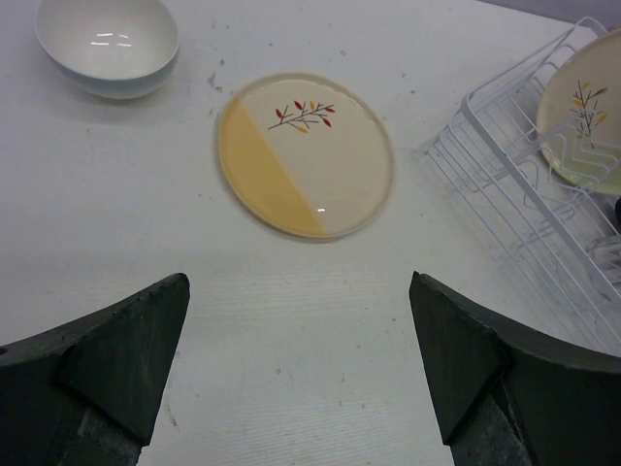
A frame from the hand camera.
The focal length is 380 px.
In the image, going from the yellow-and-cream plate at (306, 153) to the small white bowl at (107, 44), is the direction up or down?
up
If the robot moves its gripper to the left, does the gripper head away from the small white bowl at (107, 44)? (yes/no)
no
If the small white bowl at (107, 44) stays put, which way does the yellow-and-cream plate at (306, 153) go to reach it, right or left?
left
